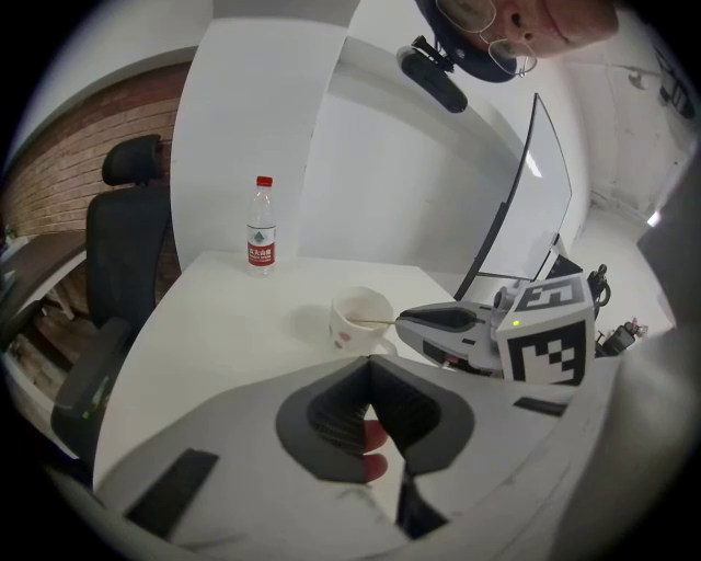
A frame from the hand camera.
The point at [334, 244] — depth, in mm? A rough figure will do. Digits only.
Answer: 701
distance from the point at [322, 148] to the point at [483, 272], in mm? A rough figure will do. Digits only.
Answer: 808
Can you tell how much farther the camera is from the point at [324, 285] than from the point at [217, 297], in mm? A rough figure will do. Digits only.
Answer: 129
